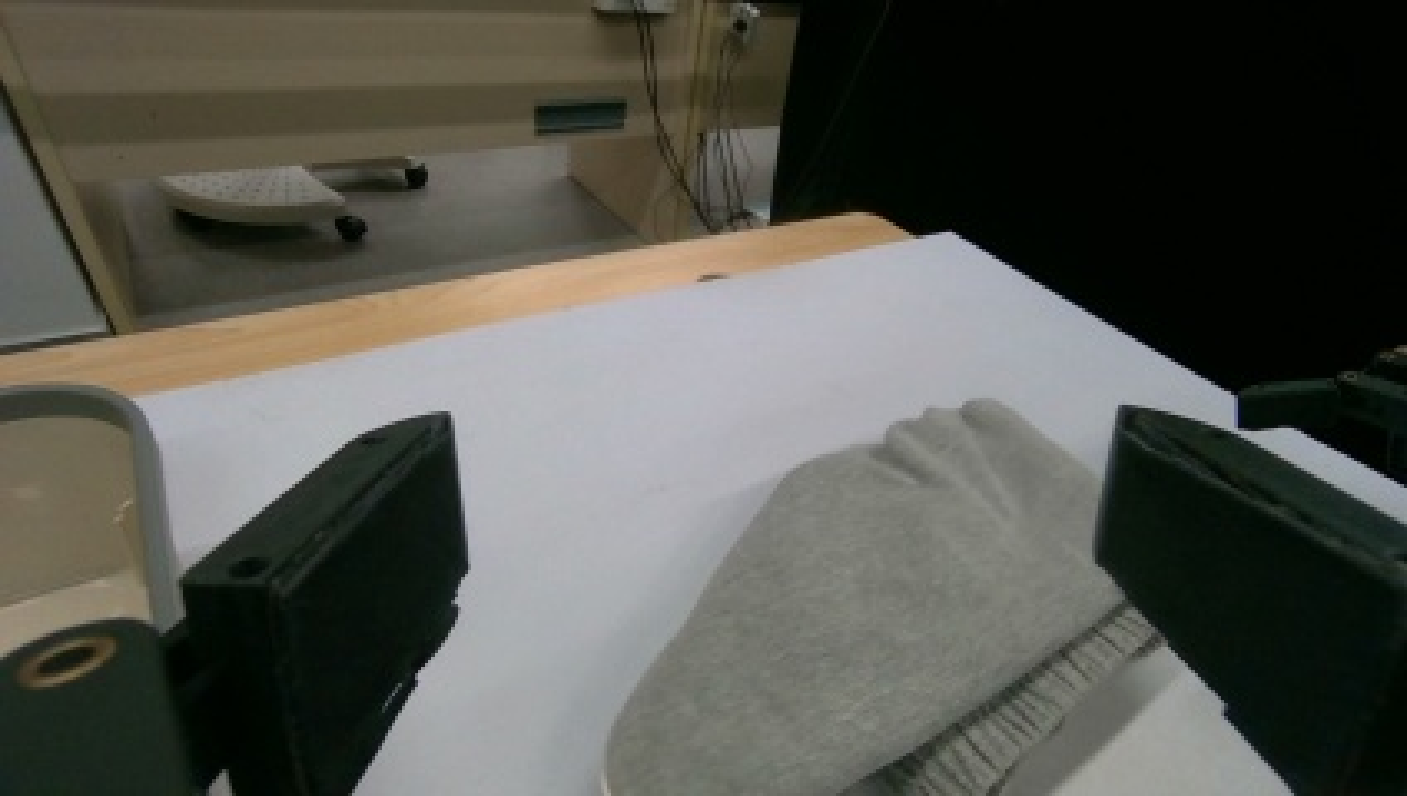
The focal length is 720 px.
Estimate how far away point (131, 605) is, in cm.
27.4
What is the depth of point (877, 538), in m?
0.28
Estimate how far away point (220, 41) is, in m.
1.13
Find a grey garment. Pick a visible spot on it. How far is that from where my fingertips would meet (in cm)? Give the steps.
Where the fingertips would meet: pixel (765, 446), depth ≈ 11.4 cm
Grey garment: pixel (907, 588), depth ≈ 26.3 cm
Forward = object depth - fingertip depth = 26.3 - 11.4 = 14.9 cm
Right of the fingertips ≈ 6.5 cm
Down from the fingertips ≈ 6.2 cm
Straight-line distance = sqrt(forward^2 + right^2 + down^2) = sqrt(14.9^2 + 6.5^2 + 6.2^2) = 17.4 cm
